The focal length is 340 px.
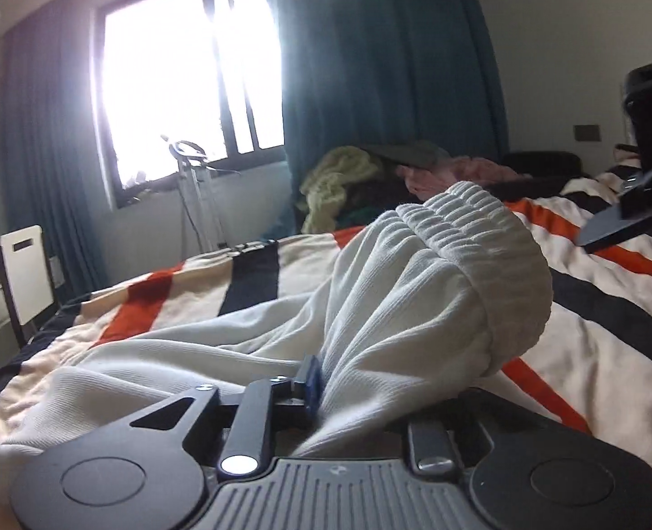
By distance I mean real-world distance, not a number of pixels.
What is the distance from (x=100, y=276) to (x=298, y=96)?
59.07 inches

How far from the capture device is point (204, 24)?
5.183ft

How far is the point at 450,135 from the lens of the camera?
73.36 inches

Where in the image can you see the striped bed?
(605, 379)

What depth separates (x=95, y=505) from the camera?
0.123ft

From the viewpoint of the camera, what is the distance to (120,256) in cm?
166.8

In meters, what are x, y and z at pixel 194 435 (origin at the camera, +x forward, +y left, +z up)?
(0.069, 0.032, -0.040)

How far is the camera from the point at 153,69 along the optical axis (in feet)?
5.25

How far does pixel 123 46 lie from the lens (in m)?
1.50

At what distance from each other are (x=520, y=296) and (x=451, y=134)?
2.09m

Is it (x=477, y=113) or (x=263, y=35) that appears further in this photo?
(x=477, y=113)

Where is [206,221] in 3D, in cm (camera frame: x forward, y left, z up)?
(171.0, 63.8, 23.8)

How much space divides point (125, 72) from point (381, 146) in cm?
164.7

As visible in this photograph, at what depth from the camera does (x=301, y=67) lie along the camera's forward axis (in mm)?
1574

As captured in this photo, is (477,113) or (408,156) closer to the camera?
(408,156)

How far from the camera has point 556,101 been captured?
1326 mm

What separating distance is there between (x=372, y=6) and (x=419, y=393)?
2.18m
